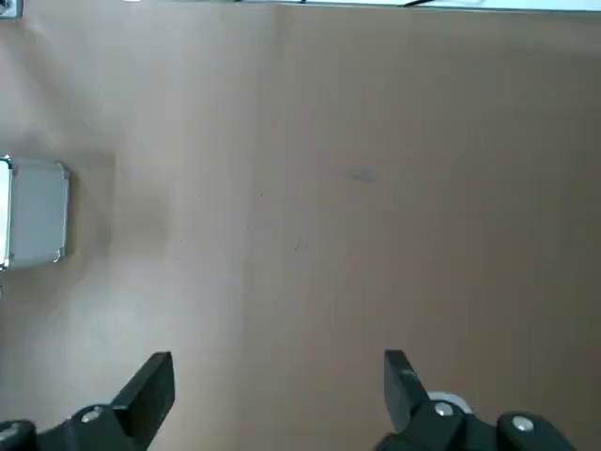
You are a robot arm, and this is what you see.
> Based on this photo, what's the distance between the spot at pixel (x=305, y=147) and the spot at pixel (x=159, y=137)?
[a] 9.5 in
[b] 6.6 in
a
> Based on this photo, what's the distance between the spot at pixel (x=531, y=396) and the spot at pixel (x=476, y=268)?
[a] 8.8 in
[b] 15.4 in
a
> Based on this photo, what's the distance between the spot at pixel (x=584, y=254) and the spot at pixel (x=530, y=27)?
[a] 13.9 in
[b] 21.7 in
a
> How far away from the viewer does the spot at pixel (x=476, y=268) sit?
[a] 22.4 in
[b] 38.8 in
a
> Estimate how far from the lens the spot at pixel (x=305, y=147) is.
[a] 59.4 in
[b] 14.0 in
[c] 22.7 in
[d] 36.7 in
c
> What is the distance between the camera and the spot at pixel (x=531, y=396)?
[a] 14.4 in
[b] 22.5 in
b
